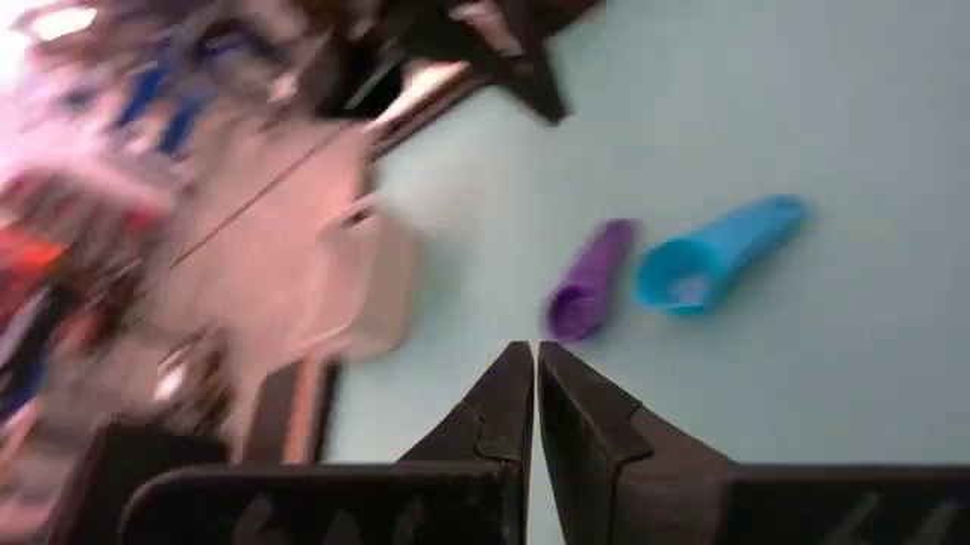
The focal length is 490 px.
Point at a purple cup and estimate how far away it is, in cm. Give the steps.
Location: (590, 283)
Opposite edges: (566, 271), (614, 286)
Size in the image = √((614 - 566)² + (286 - 271)²) = 50 px
True size ≈ 4.4 cm
Depth = focal length × true size / size in the image = 490 × 4.4 / 50 = 43.1 cm
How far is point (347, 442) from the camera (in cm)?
57.9
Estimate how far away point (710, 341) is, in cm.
35.4
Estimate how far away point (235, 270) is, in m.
3.885
